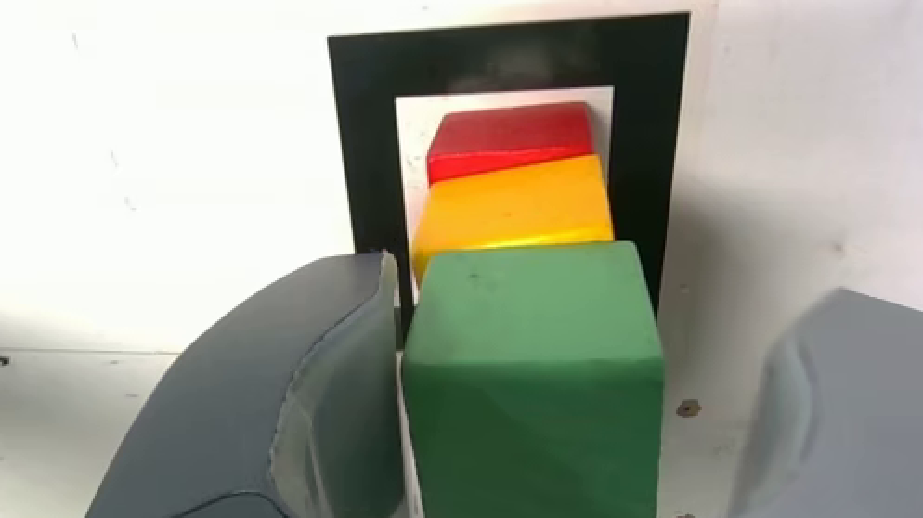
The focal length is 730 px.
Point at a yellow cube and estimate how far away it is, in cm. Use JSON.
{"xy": [548, 205], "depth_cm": 15.8}
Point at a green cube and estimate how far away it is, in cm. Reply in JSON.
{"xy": [532, 364], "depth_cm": 11.3}
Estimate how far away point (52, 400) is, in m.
0.303
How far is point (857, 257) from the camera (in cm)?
21.2
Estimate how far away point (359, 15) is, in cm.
20.1
